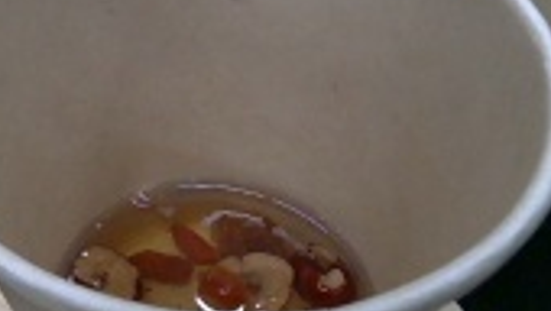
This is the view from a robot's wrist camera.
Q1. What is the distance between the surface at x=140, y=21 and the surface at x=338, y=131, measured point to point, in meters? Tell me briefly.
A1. Somewhere around 0.037 meters.

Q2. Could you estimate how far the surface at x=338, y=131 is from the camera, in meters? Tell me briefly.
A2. Around 0.118 meters.

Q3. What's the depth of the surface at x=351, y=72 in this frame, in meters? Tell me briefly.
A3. Maybe 0.108 meters.

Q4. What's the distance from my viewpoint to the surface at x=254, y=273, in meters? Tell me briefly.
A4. 0.119 meters.

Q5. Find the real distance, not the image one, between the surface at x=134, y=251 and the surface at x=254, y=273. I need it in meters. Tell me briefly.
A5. Estimated: 0.022 meters.

